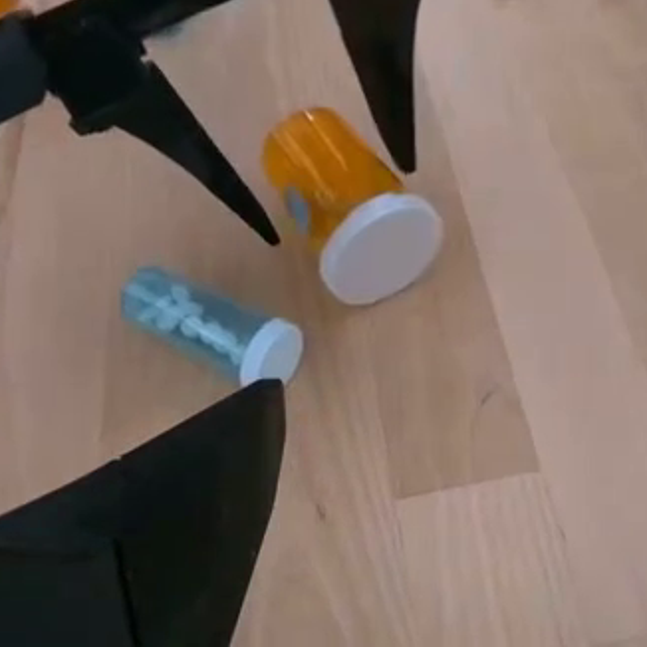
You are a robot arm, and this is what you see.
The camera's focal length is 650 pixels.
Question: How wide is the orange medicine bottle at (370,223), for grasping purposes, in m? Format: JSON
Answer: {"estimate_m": 0.037}

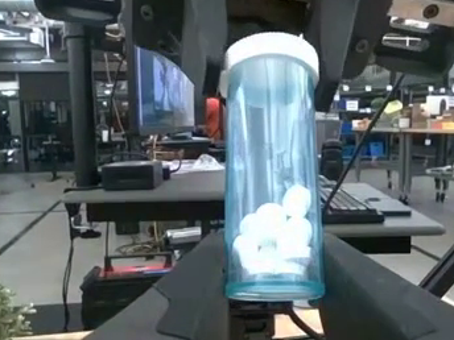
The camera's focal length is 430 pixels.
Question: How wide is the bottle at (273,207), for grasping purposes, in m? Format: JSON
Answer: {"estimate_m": 0.022}

